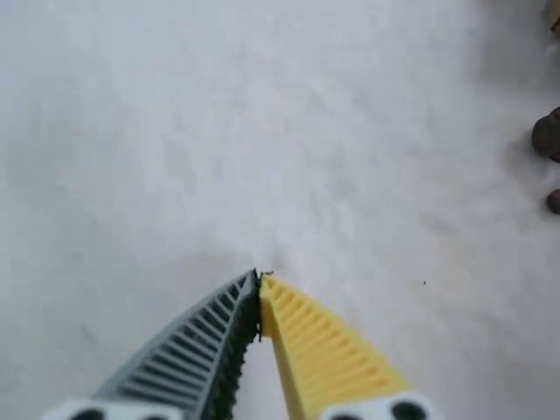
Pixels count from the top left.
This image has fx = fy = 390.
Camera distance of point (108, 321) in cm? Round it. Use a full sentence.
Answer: Point (108, 321) has a depth from the camera of 15 cm.
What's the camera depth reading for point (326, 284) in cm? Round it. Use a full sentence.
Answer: Relative to the camera, point (326, 284) sits at a depth of 15 cm.
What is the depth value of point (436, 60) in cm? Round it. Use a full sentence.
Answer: The camera sees point (436, 60) at a depth of 19 cm.
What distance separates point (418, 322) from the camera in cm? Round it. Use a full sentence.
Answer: Along the camera's viewing axis, point (418, 322) is 15 cm out.
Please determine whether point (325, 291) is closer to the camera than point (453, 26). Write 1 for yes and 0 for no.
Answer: 1
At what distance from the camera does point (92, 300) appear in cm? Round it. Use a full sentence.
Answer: From the lens, point (92, 300) is about 15 cm away.
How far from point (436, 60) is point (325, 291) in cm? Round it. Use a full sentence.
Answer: The vector from point (325, 291) to point (436, 60) has a length of 12 cm.
